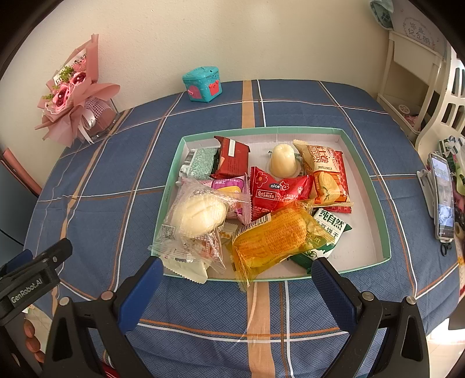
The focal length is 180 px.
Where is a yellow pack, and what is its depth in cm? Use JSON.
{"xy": [276, 238], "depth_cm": 14.8}
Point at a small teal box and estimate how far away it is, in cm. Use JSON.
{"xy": [202, 84], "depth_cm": 35.5}
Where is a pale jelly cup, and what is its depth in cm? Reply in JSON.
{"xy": [283, 160], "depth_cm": 20.2}
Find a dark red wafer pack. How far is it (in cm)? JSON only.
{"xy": [232, 157], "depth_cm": 23.9}
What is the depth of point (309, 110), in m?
0.329
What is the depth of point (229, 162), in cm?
23.4
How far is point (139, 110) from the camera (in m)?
0.467
